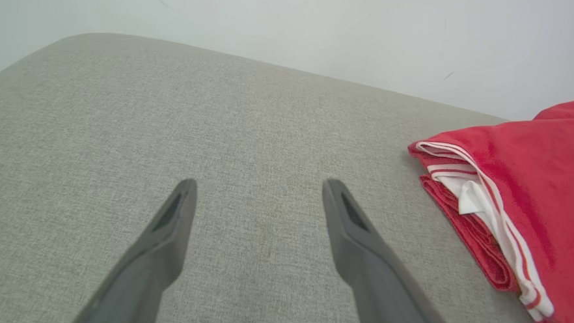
Camera distance of the spot at x=561, y=232? Use cm. Round it. Write numbers in words.
Twenty-three centimetres
Report the depth value at the spot at x=8, y=101. Use cm. Round it. Write numbers in words.
Twenty-seven centimetres
depth check: the spot at x=218, y=68 beyond the spot at x=354, y=154? (Y/N)
Y
I want to know how far the spot at x=68, y=8 is from the camera. Use cm. Round it. Write numbers in words.
Fifty-six centimetres
Checking: how far is the spot at x=8, y=101 from the spot at x=489, y=111? Use cm. Round it. Write numbers in words.
Seventy-nine centimetres
